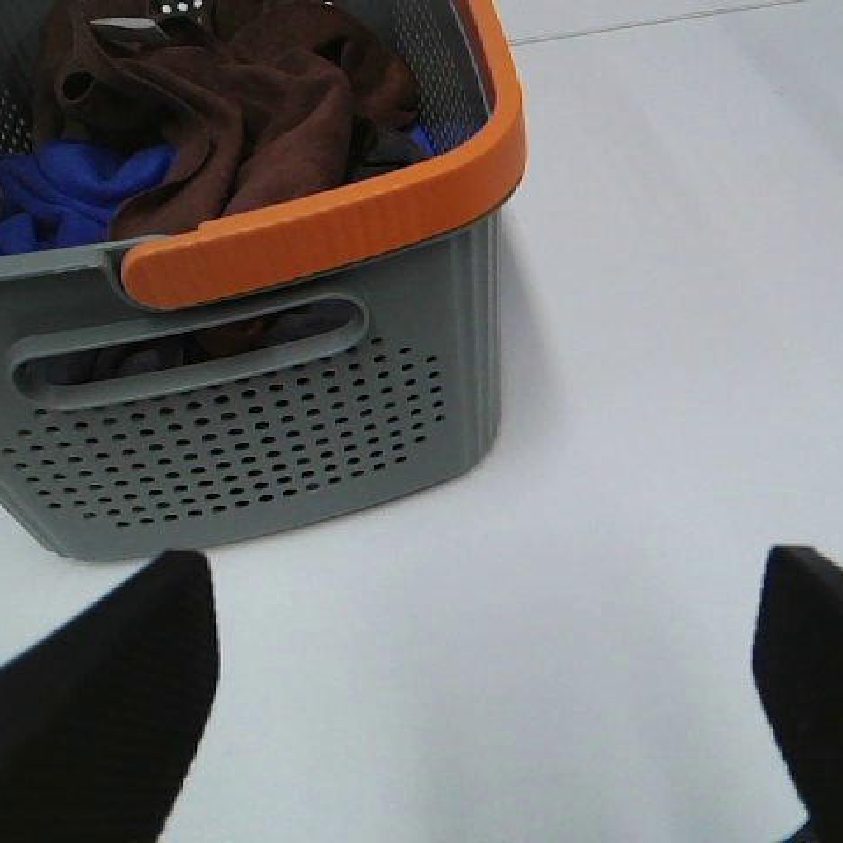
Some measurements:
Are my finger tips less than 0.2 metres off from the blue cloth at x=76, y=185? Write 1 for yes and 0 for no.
0
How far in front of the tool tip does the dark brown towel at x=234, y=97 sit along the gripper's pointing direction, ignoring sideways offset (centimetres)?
The dark brown towel at x=234, y=97 is 39.4 centimetres ahead.
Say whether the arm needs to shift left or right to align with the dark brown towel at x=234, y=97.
Pretty sure it's left.
